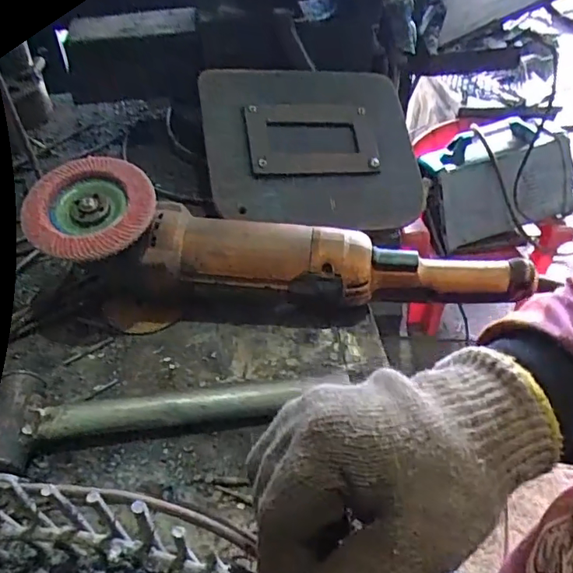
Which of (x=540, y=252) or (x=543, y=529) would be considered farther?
(x=540, y=252)

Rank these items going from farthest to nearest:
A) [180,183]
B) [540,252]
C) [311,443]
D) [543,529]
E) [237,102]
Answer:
[540,252] → [180,183] → [237,102] → [543,529] → [311,443]

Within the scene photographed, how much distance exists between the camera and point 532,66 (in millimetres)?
1581

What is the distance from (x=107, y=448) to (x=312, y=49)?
47.8 cm

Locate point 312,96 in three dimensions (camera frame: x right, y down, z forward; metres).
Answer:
(0.027, -0.198, 0.558)

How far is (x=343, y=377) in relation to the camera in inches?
14.91

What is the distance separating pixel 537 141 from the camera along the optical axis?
136.4cm

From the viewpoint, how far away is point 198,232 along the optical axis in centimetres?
41.6

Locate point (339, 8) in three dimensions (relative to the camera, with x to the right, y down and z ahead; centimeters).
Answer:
(5.5, -28.6, 55.1)

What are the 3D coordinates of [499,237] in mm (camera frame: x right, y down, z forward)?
(599, -137, 1504)

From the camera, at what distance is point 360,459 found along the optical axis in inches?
8.19

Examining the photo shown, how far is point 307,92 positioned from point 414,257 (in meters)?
0.239

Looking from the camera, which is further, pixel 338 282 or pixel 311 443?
pixel 338 282

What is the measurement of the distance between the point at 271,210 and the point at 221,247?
0.397ft

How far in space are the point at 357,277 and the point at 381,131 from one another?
0.229m

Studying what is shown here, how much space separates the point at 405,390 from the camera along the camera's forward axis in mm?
231

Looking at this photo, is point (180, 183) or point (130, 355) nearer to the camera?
point (130, 355)

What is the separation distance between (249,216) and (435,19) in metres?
0.924

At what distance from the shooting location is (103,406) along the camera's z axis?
361 millimetres

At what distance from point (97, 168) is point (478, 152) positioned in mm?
1203

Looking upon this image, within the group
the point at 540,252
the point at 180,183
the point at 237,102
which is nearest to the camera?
the point at 237,102

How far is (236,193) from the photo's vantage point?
1.657 feet

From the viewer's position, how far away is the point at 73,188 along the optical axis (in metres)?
0.409
